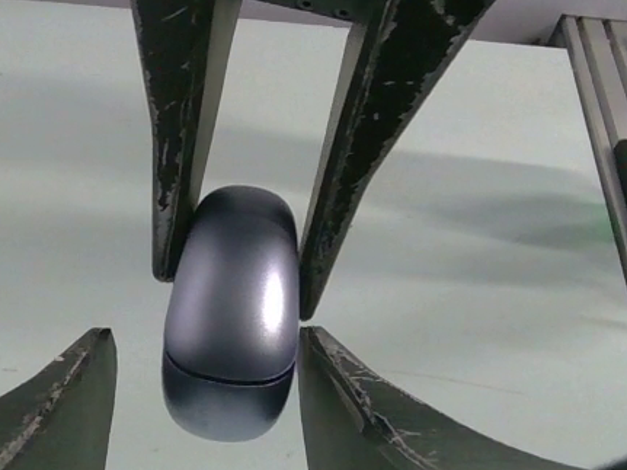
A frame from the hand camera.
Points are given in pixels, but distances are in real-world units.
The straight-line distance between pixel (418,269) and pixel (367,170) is 41.0 cm.
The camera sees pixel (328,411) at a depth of 10.6 cm.
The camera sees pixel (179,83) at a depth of 12.3 cm.
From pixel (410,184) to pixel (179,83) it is 48.5 cm.
